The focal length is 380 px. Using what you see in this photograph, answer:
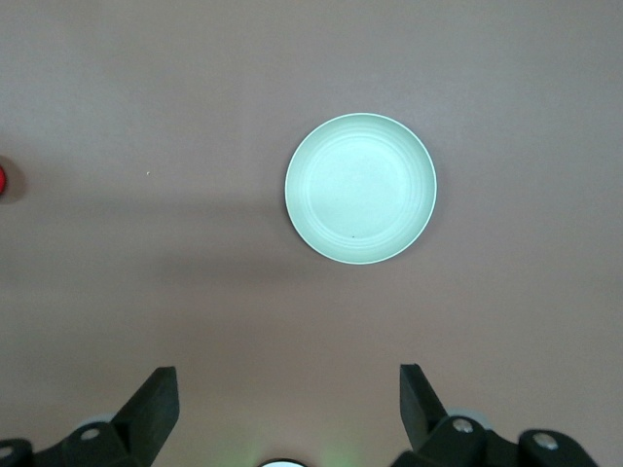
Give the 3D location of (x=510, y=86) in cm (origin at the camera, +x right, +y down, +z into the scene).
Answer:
(28.3, -21.5, 53.8)

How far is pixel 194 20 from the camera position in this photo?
0.54 meters

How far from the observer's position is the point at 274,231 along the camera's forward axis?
60.1 centimetres

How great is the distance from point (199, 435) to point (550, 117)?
2.585 feet

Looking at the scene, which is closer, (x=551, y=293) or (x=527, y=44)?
(x=527, y=44)

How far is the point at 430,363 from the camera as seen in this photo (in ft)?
2.08

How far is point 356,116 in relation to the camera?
0.54m

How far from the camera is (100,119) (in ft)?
1.90

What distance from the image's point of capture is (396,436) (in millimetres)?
665

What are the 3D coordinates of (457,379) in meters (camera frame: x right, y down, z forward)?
(0.243, 0.246, 0.636)

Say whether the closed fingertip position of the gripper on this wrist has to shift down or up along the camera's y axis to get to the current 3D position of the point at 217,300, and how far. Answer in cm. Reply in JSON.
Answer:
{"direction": "down", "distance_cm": 4.9}

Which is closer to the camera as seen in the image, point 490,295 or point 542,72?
point 542,72

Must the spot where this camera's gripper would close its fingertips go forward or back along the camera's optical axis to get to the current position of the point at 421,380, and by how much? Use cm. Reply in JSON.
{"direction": "back", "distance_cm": 3.1}

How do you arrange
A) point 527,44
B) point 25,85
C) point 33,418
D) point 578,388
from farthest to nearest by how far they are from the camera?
point 33,418, point 578,388, point 25,85, point 527,44

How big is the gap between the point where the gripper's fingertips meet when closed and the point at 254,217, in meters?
0.45

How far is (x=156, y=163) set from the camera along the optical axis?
590mm

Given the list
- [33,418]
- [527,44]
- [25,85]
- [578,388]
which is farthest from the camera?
[33,418]

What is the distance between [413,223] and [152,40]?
475 mm

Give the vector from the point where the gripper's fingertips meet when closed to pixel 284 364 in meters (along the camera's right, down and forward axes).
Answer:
(-0.039, 0.163, 0.484)

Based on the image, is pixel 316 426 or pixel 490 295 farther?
pixel 316 426

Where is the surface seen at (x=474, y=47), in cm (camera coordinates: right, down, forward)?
(22.8, -26.7, 53.0)

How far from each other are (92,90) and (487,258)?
0.66 metres

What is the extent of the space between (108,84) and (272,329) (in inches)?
18.25

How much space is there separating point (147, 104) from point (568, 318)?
2.448 ft

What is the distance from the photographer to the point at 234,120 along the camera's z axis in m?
0.57

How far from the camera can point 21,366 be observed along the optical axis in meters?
0.68

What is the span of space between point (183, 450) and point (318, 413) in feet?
0.88
